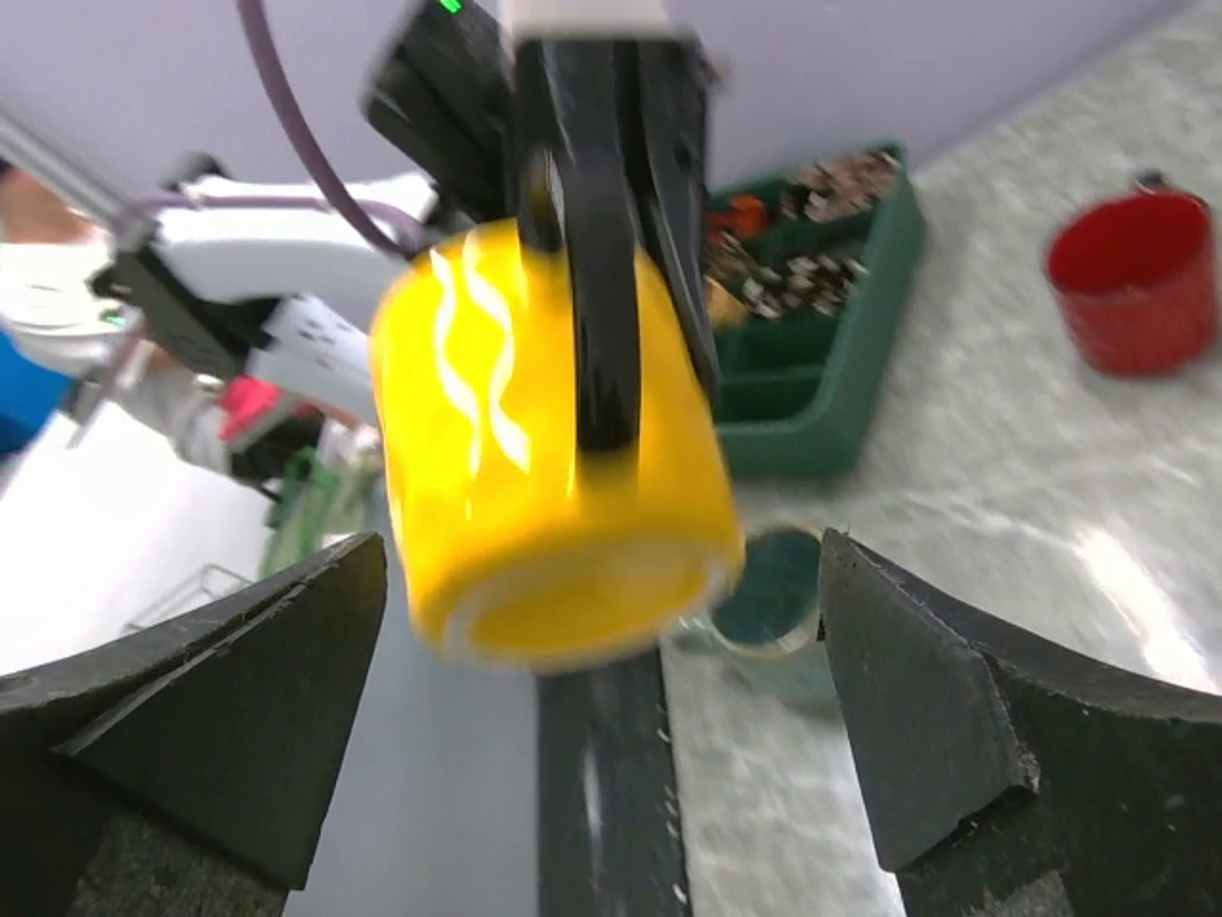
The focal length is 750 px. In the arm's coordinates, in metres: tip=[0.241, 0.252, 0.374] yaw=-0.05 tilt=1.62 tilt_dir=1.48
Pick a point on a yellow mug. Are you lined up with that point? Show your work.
Yellow mug: at (554, 554)
Where the gripper would land if it went straight down: (598, 547)
Offset right in the picture ≈ -0.009 m
Offset up in the picture ≈ 0.001 m
Picture right, in the arm's axes = (cos(yaw), sin(yaw)) = (cos(-0.05), sin(-0.05)) = (0.999, -0.050)
Picture up, in the arm's axes = (-sin(yaw), cos(yaw)) = (0.050, 0.999)
Move = offset right · picture right + offset up · picture up = -0.009 · (0.999, -0.050) + 0.001 · (0.050, 0.999) = (-0.009, 0.001) m
Target = tip + move = (0.241, 0.252) + (-0.009, 0.001) = (0.232, 0.253) m
Distance to move = √((-0.009)² + 0.001²) = 0.009 m
Lined up (within 0.02 m)? 0.009 < 0.02, so yes
